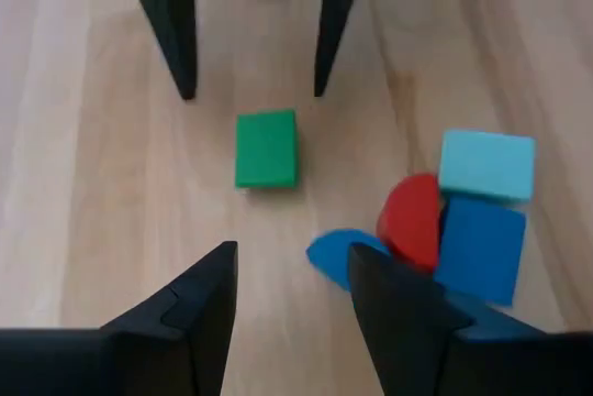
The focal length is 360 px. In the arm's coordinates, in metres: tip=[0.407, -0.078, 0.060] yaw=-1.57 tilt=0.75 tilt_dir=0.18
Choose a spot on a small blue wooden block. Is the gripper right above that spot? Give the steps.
Small blue wooden block: pixel (326, 252)
Spot straight below the gripper: (303, 291)
Gap right in the image ≈ 0.011 m
Gap up in the image ≈ 0.011 m
Image right, in the arm's axes = (cos(yaw), sin(yaw)) = (cos(-1.57), sin(-1.57)) = (0.001, -1.000)
Image up, in the arm's axes = (-sin(yaw), cos(yaw)) = (1.000, 0.001)
Move = gap right × image right + gap up × image up = 0.011 × (0.001, -1.000) + 0.011 × (1.000, 0.001) = (0.011, -0.011) m
Goal = tip + move = (0.407, -0.078) + (0.011, -0.011) = (0.418, -0.089) m
Distance to move = √(0.011² + (-0.011)²) = 0.016 m
Lined up (within 0.02 m)? 0.016 < 0.02, so yes
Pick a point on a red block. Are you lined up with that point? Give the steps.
Red block: pixel (406, 224)
Spot straight below the gripper: (303, 291)
Gap right in the image ≈ 0.042 m
Gap up in the image ≈ 0.020 m
Image right, in the arm's axes = (cos(yaw), sin(yaw)) = (cos(-1.57), sin(-1.57)) = (0.001, -1.000)
Image up, in the arm's axes = (-sin(yaw), cos(yaw)) = (1.000, 0.001)
Move = gap right × image right + gap up × image up = 0.042 × (0.001, -1.000) + 0.020 × (1.000, 0.001) = (0.020, -0.042) m
Goal = tip + move = (0.407, -0.078) + (0.020, -0.042) = (0.427, -0.120) m
Distance to move = √(0.020² + (-0.042)²) = 0.047 m
Lined up (within 0.02 m)? 0.047 ≥ 0.02, so no
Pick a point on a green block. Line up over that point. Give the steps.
Green block: pixel (265, 139)
Spot straight below the gripper: (303, 291)
Gap right in the image ≈ -0.015 m
Gap up in the image ≈ 0.069 m
Image right, in the arm's axes = (cos(yaw), sin(yaw)) = (cos(-1.57), sin(-1.57)) = (0.001, -1.000)
Image up, in the arm's axes = (-sin(yaw), cos(yaw)) = (1.000, 0.001)
Move = gap right × image right + gap up × image up = -0.015 × (0.001, -1.000) + 0.069 × (1.000, 0.001) = (0.069, 0.015) m
Goal = tip + move = (0.407, -0.078) + (0.069, 0.015) = (0.476, -0.063) m
Distance to move = √(0.069² + 0.015²) = 0.071 m
Lined up to begin with (within 0.02 m)? 0.071 ≥ 0.02, so no
